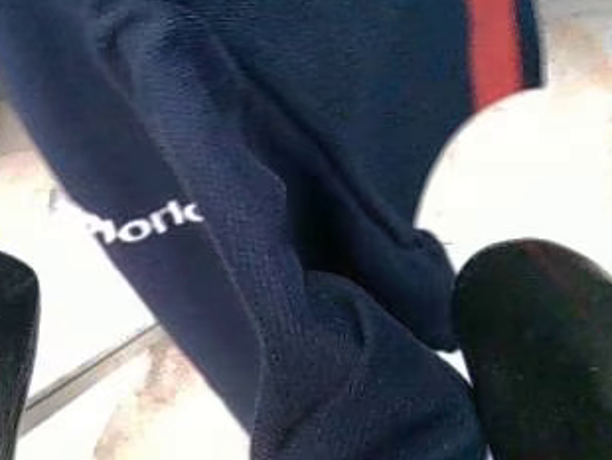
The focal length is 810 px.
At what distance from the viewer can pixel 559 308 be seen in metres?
0.085

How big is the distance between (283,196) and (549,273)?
3.1 centimetres

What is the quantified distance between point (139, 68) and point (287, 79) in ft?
0.070

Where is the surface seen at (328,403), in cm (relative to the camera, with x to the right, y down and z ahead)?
(0.3, 2.2, 10.1)

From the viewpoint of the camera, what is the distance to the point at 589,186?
33.23 inches

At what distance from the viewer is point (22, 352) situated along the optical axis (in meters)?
0.092

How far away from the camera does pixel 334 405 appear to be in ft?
0.333

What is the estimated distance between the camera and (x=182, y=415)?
32.99 inches

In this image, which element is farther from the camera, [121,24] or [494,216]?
[494,216]

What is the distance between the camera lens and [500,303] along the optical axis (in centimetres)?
9.5

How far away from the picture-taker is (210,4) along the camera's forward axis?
10.2 cm

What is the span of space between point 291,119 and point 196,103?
0.055 feet

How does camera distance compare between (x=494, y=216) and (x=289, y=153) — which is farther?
(x=494, y=216)

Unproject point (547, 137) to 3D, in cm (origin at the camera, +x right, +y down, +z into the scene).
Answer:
(24.9, -9.7, 88.1)

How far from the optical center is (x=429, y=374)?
10.6 cm
